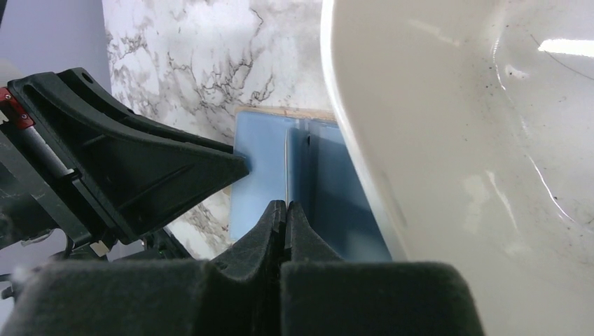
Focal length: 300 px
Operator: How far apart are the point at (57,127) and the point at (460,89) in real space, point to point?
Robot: around 18.6 centimeters
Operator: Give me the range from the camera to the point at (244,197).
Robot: around 21.7 centimeters
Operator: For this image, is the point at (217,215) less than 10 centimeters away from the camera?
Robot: no
